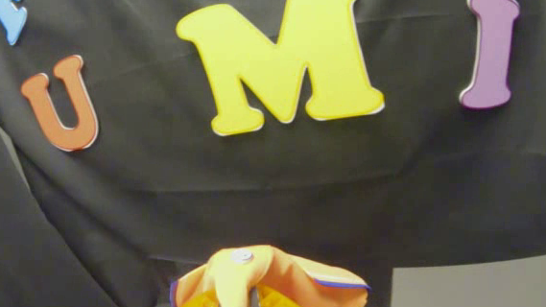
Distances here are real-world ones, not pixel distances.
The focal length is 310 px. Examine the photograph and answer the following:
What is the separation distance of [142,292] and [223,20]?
1.129m

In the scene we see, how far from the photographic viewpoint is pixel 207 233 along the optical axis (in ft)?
2.735

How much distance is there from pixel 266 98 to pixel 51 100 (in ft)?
2.102

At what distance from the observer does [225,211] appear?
0.784m

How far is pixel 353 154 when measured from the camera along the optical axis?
0.651 metres

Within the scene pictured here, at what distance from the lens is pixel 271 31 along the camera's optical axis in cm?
55.2

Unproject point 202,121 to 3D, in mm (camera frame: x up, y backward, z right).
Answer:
(83, -674, -155)

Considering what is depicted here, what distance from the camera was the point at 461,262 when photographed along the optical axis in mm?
706

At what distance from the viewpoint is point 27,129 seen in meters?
0.763

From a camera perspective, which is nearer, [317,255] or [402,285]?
[402,285]

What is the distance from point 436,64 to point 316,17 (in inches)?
10.14

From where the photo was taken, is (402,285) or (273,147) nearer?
(402,285)

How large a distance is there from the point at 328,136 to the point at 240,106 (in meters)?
0.198

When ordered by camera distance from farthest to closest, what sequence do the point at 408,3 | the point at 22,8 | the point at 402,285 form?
the point at 22,8, the point at 408,3, the point at 402,285

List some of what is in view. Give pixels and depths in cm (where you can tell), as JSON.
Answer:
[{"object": "orange garment", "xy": [282, 279]}, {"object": "black cloth wall", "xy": [215, 199], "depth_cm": 77.2}]

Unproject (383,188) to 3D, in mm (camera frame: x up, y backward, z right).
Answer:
(-89, -673, 254)

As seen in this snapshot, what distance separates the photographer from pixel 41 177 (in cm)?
84.2

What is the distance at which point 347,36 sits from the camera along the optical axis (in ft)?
1.750
